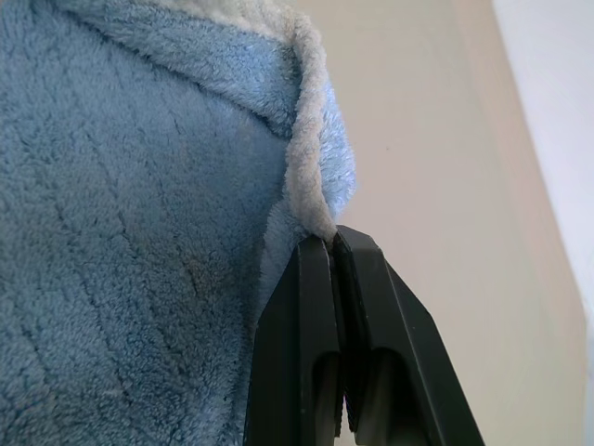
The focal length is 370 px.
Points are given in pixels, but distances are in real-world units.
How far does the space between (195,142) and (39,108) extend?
0.106 ft

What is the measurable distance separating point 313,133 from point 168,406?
7.1 cm

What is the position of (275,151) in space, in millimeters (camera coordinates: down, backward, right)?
(-20, -105, -5)

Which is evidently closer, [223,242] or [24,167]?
[24,167]

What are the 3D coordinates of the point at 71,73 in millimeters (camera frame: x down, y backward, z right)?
(-30, -74, -45)

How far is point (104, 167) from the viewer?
0.076 meters

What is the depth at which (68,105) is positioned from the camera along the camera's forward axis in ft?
0.238

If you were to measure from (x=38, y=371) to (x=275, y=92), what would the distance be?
81 mm

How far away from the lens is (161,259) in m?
0.079

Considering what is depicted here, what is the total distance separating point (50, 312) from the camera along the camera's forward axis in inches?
2.55

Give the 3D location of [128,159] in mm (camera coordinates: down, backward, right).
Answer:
(-14, -79, -36)

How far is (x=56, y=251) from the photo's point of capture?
67 mm

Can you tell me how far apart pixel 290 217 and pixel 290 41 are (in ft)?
0.154

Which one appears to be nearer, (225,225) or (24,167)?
(24,167)

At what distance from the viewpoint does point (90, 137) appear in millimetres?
75

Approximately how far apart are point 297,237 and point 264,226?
0.012 meters

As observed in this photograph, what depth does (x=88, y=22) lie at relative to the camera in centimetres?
7.6

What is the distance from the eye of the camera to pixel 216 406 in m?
0.080

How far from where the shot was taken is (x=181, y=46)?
84mm

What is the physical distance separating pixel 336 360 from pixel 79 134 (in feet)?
0.216
